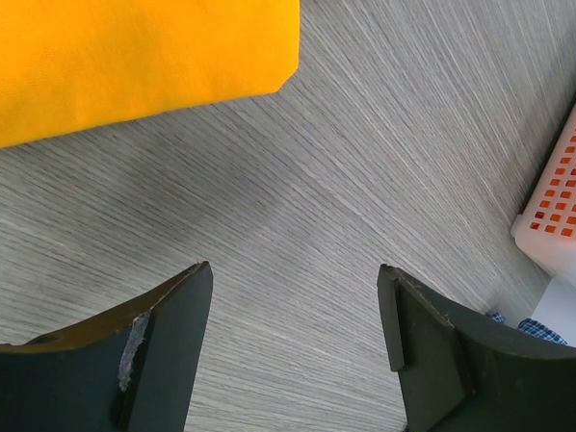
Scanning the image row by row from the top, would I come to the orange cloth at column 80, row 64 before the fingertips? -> yes
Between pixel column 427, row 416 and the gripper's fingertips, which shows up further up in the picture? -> the gripper's fingertips
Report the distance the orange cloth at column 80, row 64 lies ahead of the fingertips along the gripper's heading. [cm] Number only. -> 3.6
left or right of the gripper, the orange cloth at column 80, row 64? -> left
